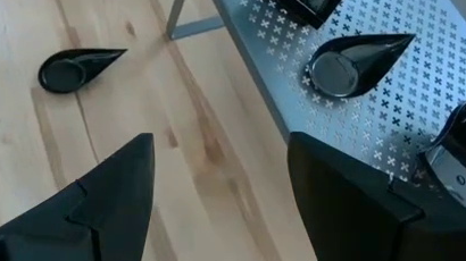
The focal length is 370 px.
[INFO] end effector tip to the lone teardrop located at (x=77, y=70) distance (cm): 32.5
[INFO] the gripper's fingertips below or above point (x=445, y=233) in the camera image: above
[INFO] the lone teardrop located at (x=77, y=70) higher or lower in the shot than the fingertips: higher
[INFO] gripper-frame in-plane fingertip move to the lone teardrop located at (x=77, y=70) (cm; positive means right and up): [-13.8, -6.7]
